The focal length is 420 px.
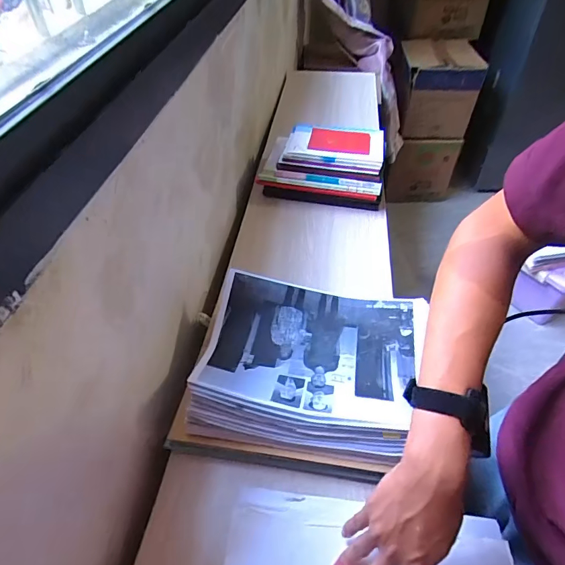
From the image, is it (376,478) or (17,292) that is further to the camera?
(376,478)

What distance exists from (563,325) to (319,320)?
145.8cm

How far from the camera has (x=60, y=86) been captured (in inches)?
13.27

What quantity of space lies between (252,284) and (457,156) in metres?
1.767

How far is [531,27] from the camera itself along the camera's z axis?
5.662 ft

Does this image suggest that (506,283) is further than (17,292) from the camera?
Yes

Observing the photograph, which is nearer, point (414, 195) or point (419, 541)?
point (419, 541)

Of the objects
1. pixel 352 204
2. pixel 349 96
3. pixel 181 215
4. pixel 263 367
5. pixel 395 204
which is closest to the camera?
pixel 263 367

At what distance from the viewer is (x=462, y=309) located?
1.314 feet

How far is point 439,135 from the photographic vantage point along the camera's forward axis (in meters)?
1.906

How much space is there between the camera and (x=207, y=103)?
0.641 m

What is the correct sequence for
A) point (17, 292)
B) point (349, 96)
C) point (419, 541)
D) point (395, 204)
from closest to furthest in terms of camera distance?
point (17, 292) → point (419, 541) → point (349, 96) → point (395, 204)

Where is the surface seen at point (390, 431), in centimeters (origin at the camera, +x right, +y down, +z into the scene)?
(12.3, 16.9, 47.4)

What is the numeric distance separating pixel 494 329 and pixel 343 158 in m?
0.547

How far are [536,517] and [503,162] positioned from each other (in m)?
2.122

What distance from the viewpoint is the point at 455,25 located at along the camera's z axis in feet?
5.917

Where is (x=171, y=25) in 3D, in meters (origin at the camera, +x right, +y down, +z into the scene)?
(-0.144, -0.334, 0.541)

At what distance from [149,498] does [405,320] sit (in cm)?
40.6

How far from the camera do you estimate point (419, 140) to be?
1.887 m

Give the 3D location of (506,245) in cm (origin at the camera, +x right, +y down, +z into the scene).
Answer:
(21.0, -3.4, 39.0)

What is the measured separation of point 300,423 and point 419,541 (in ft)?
0.563

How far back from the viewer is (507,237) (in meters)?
0.389

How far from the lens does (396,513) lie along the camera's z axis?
37.5 cm
